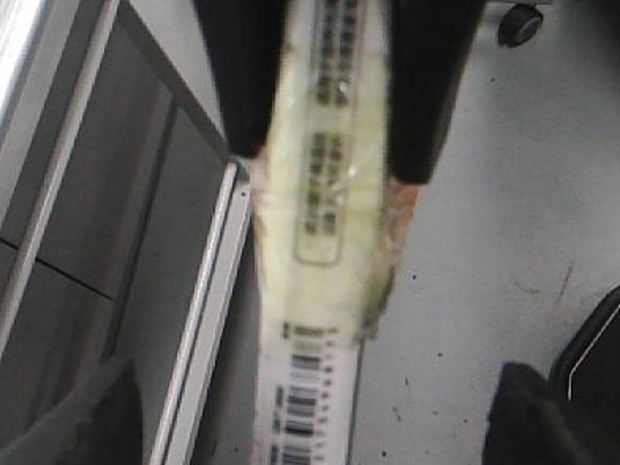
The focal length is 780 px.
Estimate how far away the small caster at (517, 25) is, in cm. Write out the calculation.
Actual size ≈ 7.2 cm
Edge pixels: (500, 44), (535, 8)
Size in pixels = √((535 − 500)² + (44 − 8)²) = 50 px
Distance from the camera = focal length × actual size / size in pixels = 780 × 7.2 / 50 = 112.3 cm
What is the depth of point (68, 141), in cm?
43.9
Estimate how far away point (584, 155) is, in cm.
110.6
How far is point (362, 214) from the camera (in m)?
0.102
